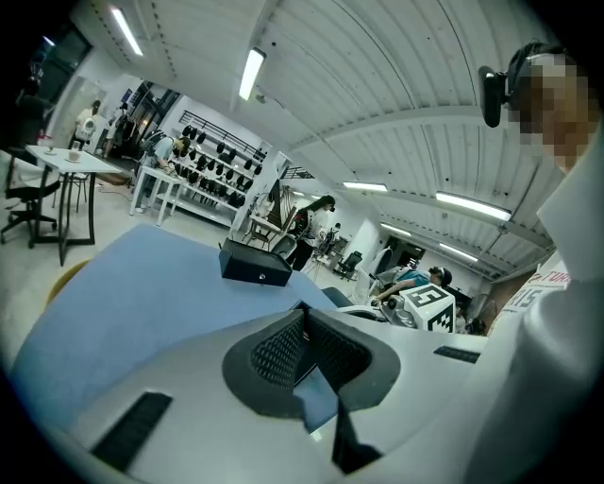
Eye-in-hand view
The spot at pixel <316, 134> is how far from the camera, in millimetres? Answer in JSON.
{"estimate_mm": 2368}
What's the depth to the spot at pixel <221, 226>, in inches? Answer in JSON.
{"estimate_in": 123.4}
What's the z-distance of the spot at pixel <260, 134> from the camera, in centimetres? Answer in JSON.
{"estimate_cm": 300.4}
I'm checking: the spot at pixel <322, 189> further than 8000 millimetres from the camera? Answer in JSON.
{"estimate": false}
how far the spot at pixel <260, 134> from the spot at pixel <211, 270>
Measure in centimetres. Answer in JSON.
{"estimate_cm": 387.4}
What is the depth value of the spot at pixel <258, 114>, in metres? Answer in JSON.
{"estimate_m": 2.515}
